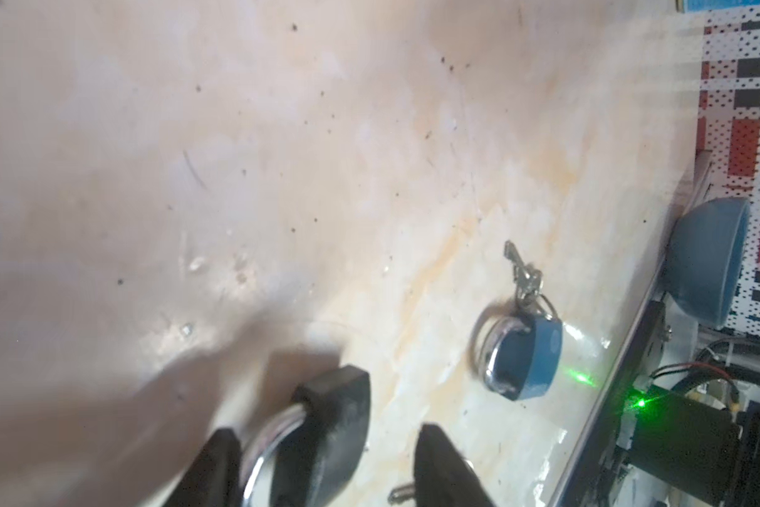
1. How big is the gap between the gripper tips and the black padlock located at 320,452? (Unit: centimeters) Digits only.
0.5
